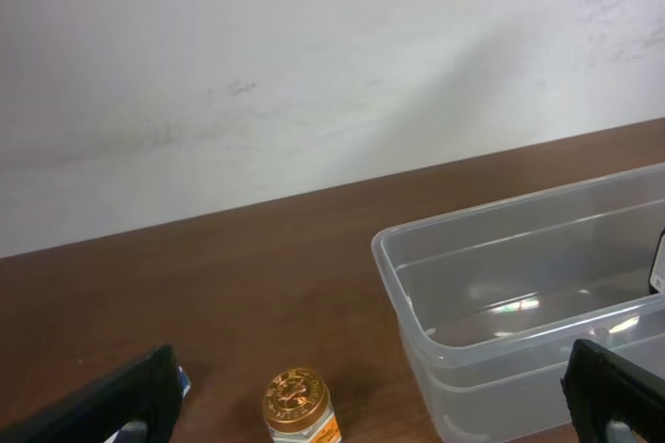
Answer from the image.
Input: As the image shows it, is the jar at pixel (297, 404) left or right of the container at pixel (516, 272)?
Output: Left
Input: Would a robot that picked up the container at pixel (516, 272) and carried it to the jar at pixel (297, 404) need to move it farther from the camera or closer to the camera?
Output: Closer
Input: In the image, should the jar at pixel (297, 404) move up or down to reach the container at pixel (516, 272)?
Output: Up
